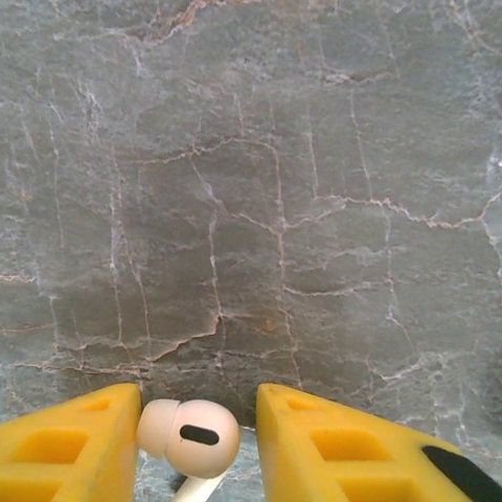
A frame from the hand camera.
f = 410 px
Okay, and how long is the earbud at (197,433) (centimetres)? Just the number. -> 2.1
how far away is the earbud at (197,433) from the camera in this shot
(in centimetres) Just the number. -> 8.2
